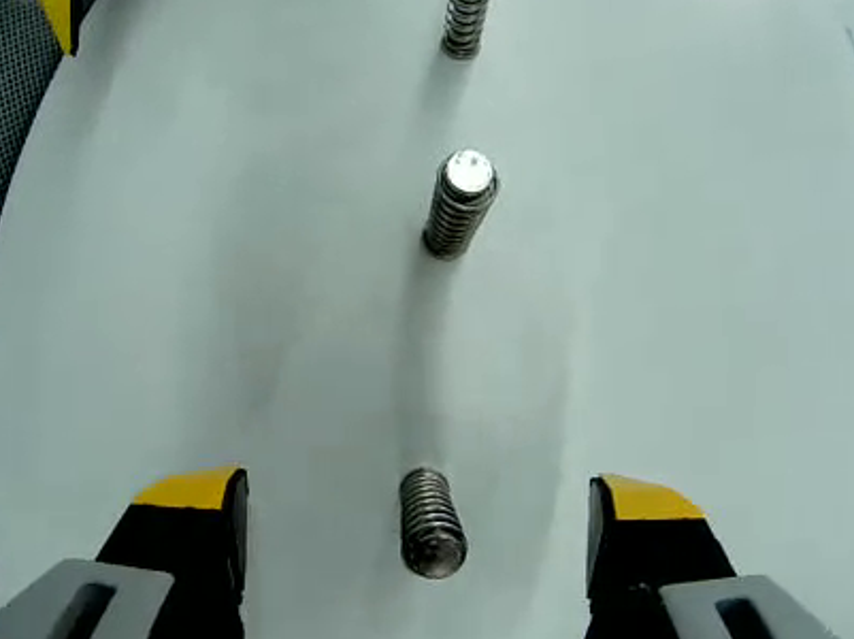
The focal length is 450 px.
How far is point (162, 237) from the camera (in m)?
0.163
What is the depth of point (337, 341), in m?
0.157
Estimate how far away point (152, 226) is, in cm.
16.4
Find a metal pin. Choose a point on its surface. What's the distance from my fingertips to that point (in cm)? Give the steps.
Where the fingertips would meet: at (418, 468), depth: about 12.5 cm
Metal pin: at (467, 179), depth: about 10.9 cm
Ahead = object depth - fingertip depth = 10.9 - 12.5 = -1.6 cm
Right of the fingertips: about 1.1 cm
Down from the fingertips: about -8.2 cm
Total distance = sqrt(ahead^2 + right^2 + down^2) = sqrt((-1.6)^2 + 1.1^2 + (-8.2)^2) = 8.4 cm
